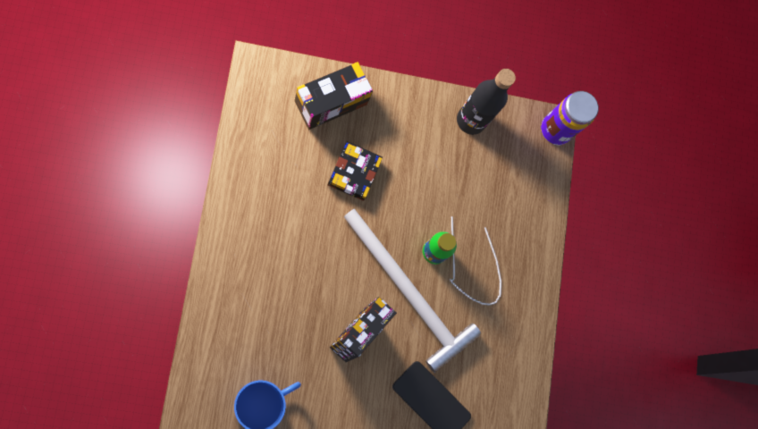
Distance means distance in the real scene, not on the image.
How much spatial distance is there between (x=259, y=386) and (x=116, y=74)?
1333mm

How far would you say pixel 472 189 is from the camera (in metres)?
1.711

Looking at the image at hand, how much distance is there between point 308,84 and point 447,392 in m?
0.605

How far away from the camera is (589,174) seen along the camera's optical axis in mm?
2732

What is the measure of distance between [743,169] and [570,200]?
58.1cm

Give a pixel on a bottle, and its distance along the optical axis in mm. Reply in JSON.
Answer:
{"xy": [485, 103], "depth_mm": 1587}

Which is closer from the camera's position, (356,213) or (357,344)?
(357,344)

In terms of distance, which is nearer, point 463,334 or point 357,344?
point 357,344

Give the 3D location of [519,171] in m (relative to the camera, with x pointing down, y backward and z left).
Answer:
(-0.083, -1.734, -0.270)

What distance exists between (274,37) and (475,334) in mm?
1365

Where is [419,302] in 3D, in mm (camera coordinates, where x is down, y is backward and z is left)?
(158, -1623, -73)

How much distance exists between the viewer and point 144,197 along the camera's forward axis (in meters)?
2.509

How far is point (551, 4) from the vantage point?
111.52 inches

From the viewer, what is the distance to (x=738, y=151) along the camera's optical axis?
2827 millimetres

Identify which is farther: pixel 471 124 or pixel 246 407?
pixel 471 124

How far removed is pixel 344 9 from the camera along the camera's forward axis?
2.721 meters

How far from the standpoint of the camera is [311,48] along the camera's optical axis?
2.678 meters

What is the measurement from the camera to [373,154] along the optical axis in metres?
1.665
